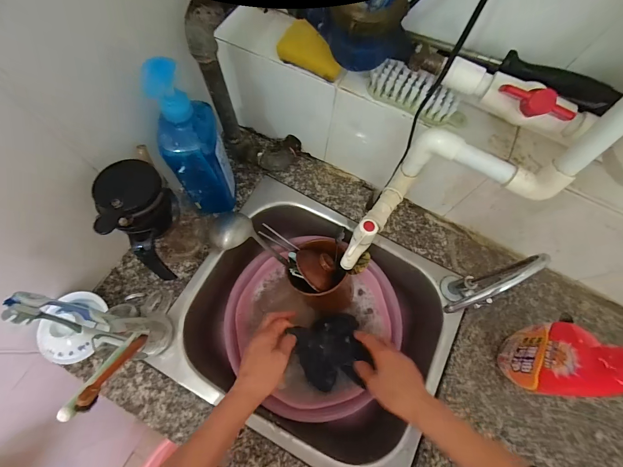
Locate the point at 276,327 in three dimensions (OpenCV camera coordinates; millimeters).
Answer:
(-54, 147, 465)

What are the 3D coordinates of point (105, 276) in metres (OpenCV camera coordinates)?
(-0.329, 0.069, 0.479)

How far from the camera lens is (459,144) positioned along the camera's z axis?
1.180 ft

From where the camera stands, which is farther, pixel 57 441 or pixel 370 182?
pixel 57 441

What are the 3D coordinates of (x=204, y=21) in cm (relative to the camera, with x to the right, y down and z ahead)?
(-12.3, -24.4, 34.4)

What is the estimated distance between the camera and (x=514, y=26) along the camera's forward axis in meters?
0.356

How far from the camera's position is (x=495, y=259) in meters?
0.534

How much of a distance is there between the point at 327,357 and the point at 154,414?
0.274 m

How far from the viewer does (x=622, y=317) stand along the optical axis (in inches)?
20.35

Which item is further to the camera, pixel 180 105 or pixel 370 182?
pixel 370 182

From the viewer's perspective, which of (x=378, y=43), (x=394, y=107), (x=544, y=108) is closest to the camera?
(x=544, y=108)

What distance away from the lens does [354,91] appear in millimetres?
421

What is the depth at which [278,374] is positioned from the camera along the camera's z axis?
1.356 feet

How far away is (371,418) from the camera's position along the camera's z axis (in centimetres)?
54.5

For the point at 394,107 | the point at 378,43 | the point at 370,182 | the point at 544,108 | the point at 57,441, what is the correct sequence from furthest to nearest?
the point at 57,441 > the point at 370,182 > the point at 394,107 > the point at 378,43 > the point at 544,108

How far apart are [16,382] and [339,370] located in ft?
1.590

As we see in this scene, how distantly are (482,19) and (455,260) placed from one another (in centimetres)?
35.6

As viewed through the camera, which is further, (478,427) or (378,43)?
(478,427)

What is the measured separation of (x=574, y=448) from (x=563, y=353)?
0.661ft

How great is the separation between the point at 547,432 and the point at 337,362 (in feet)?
1.052

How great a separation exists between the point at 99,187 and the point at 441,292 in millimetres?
517

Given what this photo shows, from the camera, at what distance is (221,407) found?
363mm

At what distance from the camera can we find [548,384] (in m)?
0.364
